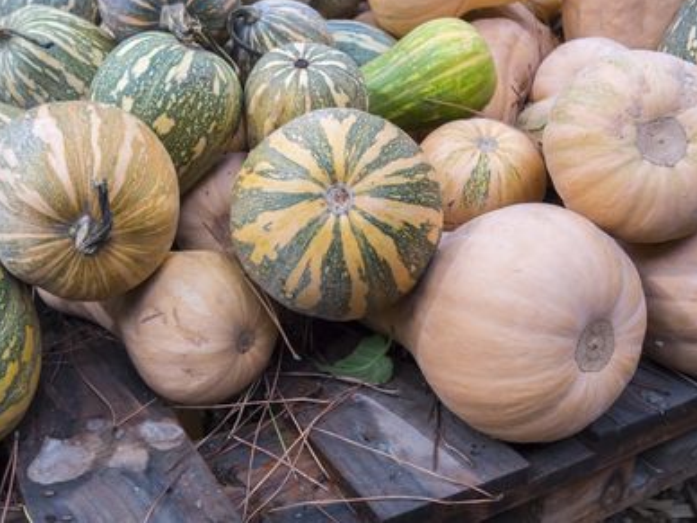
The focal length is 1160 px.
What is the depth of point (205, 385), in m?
1.120
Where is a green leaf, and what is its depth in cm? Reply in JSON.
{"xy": [365, 362], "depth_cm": 117.3}
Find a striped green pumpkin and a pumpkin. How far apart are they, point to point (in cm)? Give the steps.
Striped green pumpkin: pixel (336, 214), depth ≈ 105.0 cm
Pumpkin: pixel (523, 324), depth ≈ 103.7 cm
Gap in the image plane ≈ 19.4 cm
Depth gap = 105.0 - 103.7 = 1.3 cm
Total distance = √(gap in the image plane² + depth gap²) = √(19.4² + 1.3²) = 19.4 cm
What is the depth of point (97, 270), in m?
1.079
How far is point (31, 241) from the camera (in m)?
1.049
